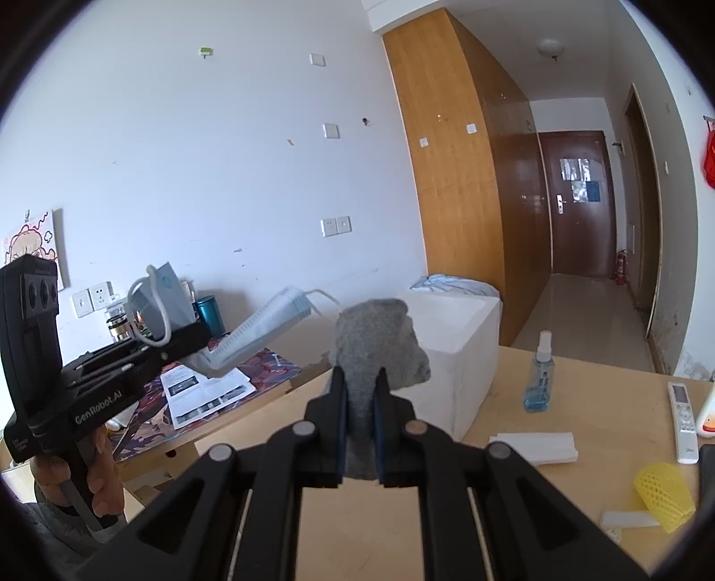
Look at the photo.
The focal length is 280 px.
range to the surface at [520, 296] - 6.1 feet
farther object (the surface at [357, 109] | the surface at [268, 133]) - The surface at [357, 109]
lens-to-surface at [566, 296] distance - 8.0 feet
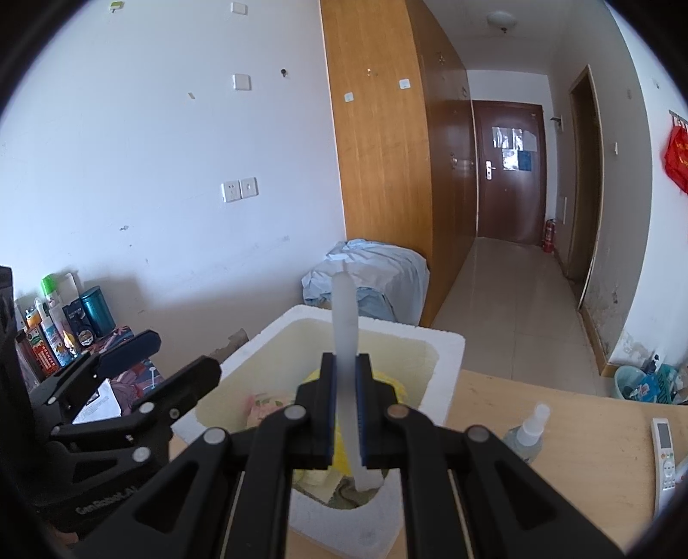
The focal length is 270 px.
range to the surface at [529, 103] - 7.0 feet
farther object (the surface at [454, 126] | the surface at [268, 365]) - The surface at [454, 126]
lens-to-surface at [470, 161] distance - 8.4 feet
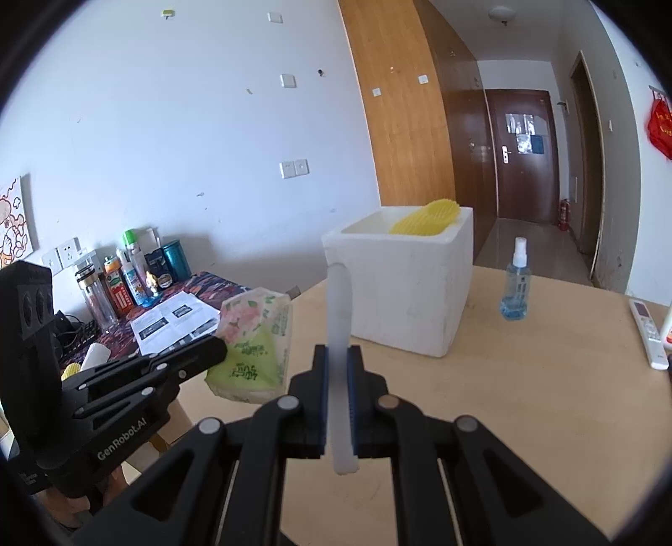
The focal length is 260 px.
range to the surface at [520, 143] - 8.3 feet
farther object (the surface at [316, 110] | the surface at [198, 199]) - The surface at [316, 110]
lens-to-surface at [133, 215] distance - 2.3 feet
